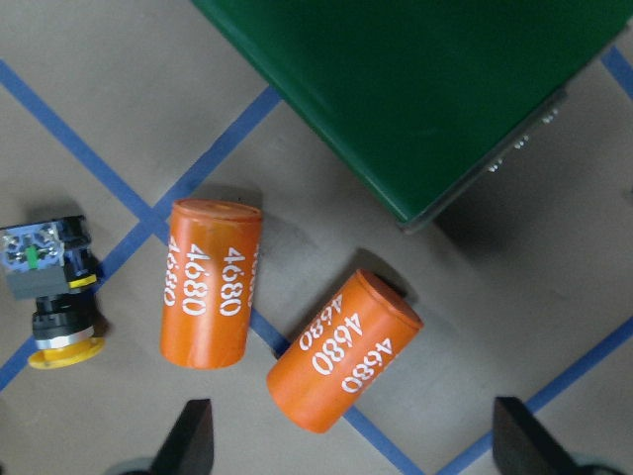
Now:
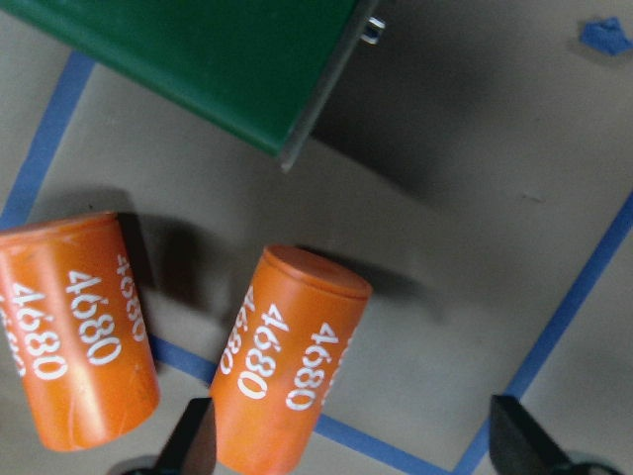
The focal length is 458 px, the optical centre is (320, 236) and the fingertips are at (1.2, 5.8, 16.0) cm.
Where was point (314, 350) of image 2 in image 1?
[373, 354]
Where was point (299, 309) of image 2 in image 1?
[373, 322]
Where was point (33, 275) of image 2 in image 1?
[207, 243]
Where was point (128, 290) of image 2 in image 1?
[254, 269]
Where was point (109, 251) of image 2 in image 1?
[254, 240]
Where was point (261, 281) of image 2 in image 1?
[350, 294]
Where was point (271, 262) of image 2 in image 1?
[361, 282]
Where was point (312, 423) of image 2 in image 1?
[349, 404]
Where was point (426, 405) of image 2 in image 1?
[429, 420]
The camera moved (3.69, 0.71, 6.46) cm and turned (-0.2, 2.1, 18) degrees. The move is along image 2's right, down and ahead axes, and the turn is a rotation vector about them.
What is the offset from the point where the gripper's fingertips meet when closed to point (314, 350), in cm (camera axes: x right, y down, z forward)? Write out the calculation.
Match in image 1: (373, 354)
Lens distortion: small
Without the rotation = (373, 354) rotated by (0.2, -2.1, -18) degrees = (390, 332)
Parallax in x = 390 - 314 = 76 px
Pixels from centre = 390 - 320 = 70 px
Depth = (focal length * move right - pixels from centre * move ahead) / parallax = (458 * 3.69 - 70 * 6.46) / 76 = (1690.02 - 452.2) / 76 = 1237.82 / 76 = 16.3 cm
Right of the camera = (x - centre x) * depth / focal length = (314 - 320) * 16.3 / 458 = -0.2 cm
Down from the camera = (y - centre y) * depth / focal length = (350 - 236) * 16.3 / 458 = 4.1 cm
Offset = (right, down, depth) - fingertips = (-0.2, 4.1, 16.3) - (1.2, 5.8, 16.0) = (-1.4, -1.7, 0.3) cm
Would closing now pinch that exact spot? maybe
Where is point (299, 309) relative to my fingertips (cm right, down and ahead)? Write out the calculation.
Match in image 1: (373, 322)
Lens distortion: small
Without the rotation = (373, 322) rotated by (0.2, -2.1, -18) degrees = (380, 302)
Parallax in x = 380 - 299 = 81 px
Pixels from centre = 380 - 320 = 60 px
Depth = (focal length * move right - pixels from centre * move ahead) / parallax = (458 * 3.69 - 60 * 6.46) / 81 = (1690.02 - 387.6) / 81 = 1302.42 / 81 = 16.1 cm
Right of the camera = (x - centre x) * depth / focal length = (299 - 320) * 16.1 / 458 = -0.7 cm
Down from the camera = (y - centre y) * depth / focal length = (309 - 236) * 16.1 / 458 = 2.6 cm
Offset = (right, down, depth) - fingertips = (-0.7, 2.6, 16.1) - (1.2, 5.8, 16.0) = (-1.9, -3.2, 0.1) cm
Would closing now pinch that exact spot? no
